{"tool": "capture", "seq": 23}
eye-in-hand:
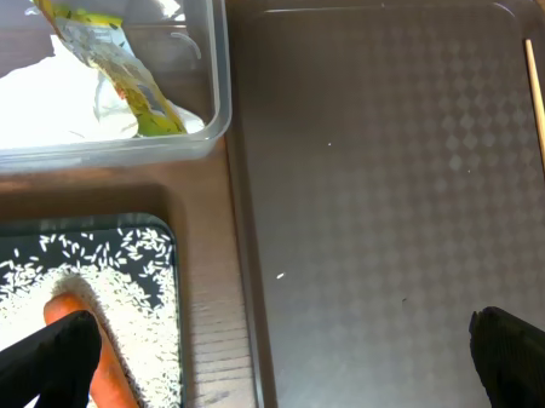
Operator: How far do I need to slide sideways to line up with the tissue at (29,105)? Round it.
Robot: left 19 centimetres
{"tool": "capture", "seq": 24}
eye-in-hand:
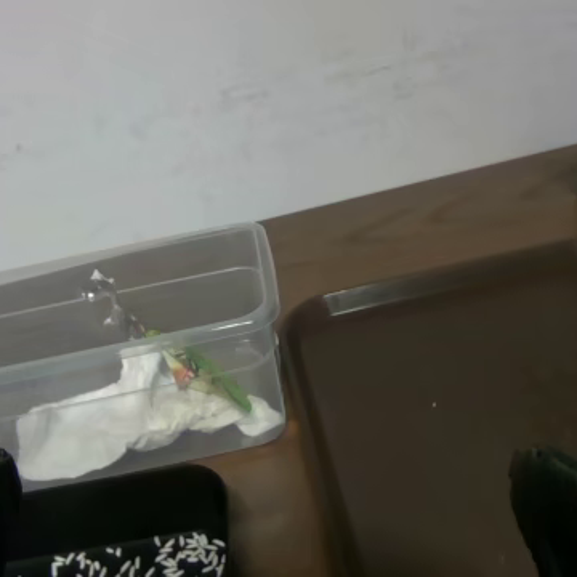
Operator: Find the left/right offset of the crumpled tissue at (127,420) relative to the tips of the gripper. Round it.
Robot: left 8 centimetres
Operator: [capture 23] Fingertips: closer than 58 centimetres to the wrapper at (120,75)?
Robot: yes
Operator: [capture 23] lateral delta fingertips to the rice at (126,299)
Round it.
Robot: left 12 centimetres
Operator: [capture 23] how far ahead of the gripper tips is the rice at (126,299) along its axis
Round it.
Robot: 16 centimetres
